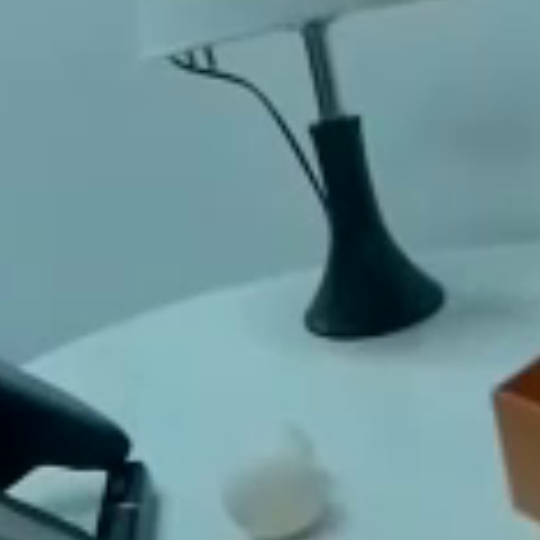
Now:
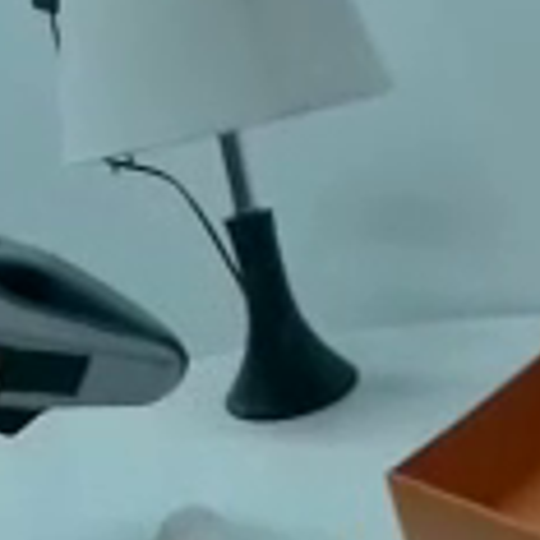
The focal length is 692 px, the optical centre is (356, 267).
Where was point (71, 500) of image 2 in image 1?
[145, 409]
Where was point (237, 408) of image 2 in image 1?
[316, 325]
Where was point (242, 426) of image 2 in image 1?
[322, 343]
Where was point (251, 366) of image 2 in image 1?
[332, 282]
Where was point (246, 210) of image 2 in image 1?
[332, 115]
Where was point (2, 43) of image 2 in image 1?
out of view
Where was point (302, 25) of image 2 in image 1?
out of view
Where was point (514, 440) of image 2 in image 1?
out of view
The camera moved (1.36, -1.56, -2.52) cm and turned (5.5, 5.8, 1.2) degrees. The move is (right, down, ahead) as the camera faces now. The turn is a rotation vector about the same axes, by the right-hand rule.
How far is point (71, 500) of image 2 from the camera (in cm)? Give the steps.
Match in image 1: (145, 409)
Lens distortion: too large to triangulate
Estimated depth ≈ 40.7 cm
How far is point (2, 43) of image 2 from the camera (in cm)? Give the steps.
Match in image 1: out of view, so can't triangulate
Estimated depth ≈ 76.5 cm
